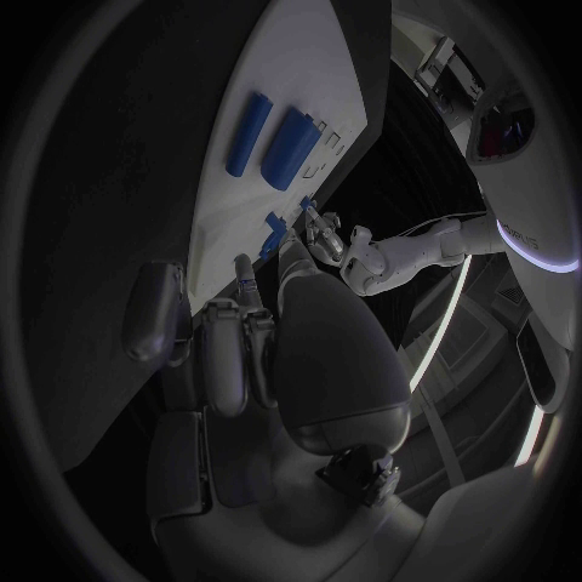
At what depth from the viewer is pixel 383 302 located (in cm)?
115.8

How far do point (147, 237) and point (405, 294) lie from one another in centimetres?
151.2

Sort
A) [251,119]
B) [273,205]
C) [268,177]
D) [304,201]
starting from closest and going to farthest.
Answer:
1. [251,119]
2. [268,177]
3. [273,205]
4. [304,201]

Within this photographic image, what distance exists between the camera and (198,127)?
0.243ft

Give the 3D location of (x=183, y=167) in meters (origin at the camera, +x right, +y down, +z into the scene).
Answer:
(-0.072, -0.068, 0.087)

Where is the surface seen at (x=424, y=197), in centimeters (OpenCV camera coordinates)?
(109.3, -59.8, 93.7)

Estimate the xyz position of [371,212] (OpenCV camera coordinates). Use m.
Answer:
(0.599, -0.444, 1.018)

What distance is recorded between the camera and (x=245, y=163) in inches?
4.08

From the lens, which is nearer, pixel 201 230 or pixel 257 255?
pixel 201 230

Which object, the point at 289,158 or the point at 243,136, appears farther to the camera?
the point at 289,158

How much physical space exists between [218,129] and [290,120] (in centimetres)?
6.4

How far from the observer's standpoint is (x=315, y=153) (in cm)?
17.9

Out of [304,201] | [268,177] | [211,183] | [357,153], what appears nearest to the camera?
[211,183]

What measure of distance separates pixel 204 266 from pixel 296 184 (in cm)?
18.8

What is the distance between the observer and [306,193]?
332 mm

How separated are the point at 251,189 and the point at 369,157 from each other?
1.26 m

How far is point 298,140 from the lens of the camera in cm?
11.7

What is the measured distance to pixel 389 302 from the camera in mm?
1156

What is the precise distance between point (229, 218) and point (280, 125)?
0.09 metres

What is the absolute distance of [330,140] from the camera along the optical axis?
0.17m

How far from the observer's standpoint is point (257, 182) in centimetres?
16.7

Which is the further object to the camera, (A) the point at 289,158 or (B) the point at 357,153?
(B) the point at 357,153

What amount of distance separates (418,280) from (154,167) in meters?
1.58
